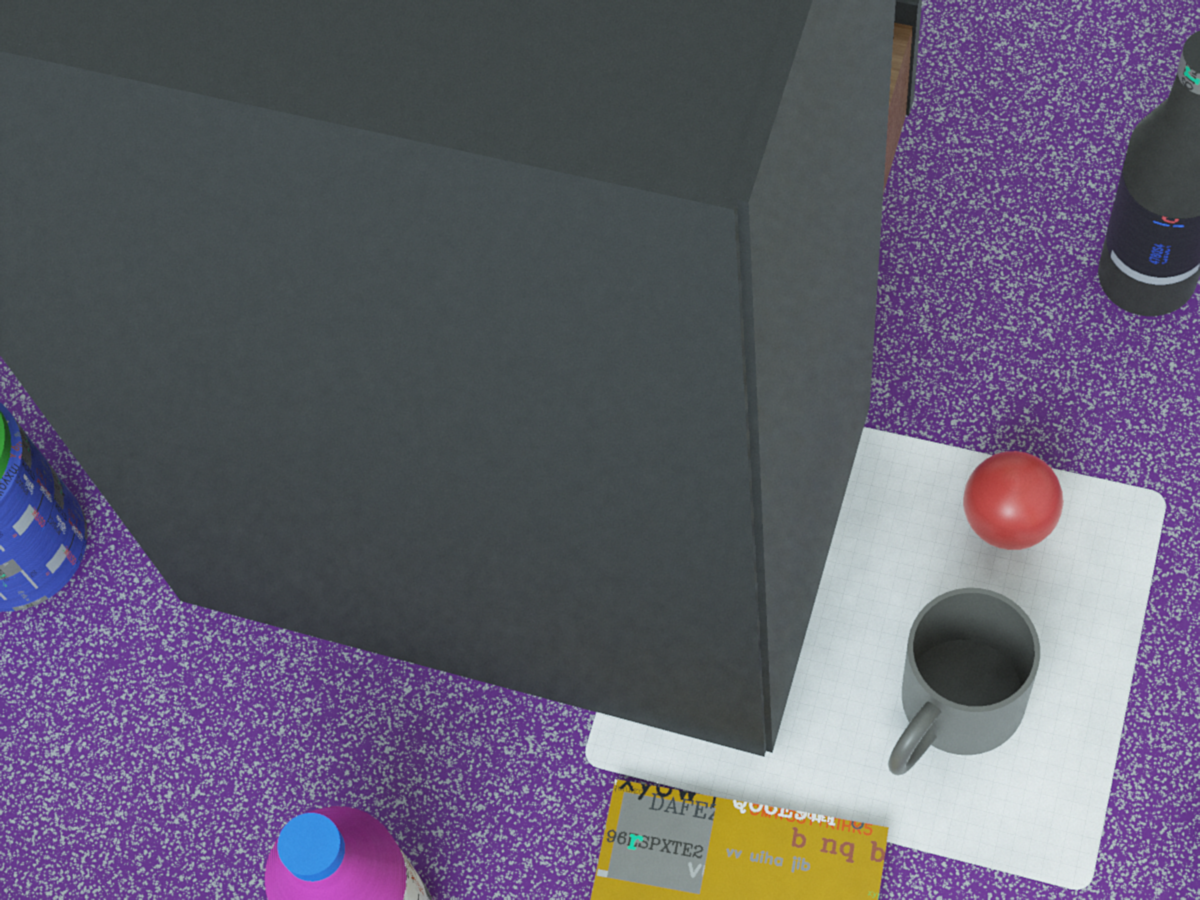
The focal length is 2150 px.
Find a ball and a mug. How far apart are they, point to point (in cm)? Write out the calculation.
Ball: pixel (1013, 500), depth: about 120.7 cm
Mug: pixel (966, 669), depth: about 122.0 cm
Offset across the image: about 9.9 cm
Depth offset = 122.0 - 120.7 = 1.3 cm
Straight-line distance = sqrt(offset across the image^2 + depth offset^2) = sqrt(9.9^2 + 1.3^2) = 10.0 cm
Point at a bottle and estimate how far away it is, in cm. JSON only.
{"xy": [340, 860], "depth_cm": 102.5}
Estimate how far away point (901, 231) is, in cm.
134.8
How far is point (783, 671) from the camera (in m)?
1.16
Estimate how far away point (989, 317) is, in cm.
131.8
